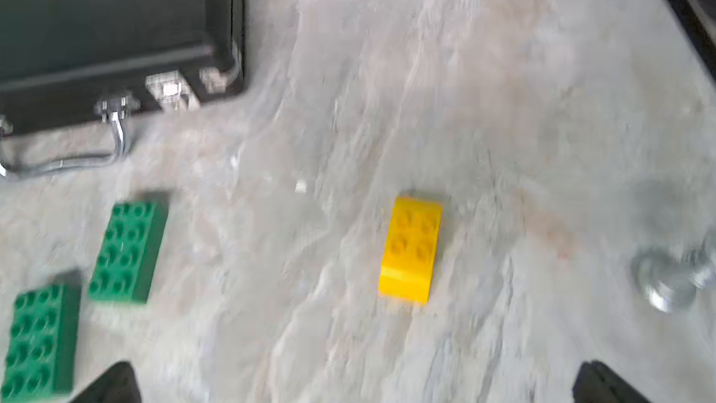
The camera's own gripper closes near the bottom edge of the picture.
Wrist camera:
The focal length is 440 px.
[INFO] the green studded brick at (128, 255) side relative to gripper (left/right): left
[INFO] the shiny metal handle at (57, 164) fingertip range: 14 inches
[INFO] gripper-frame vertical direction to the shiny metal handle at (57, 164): down
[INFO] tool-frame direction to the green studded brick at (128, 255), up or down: down
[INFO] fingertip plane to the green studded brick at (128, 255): 7 inches
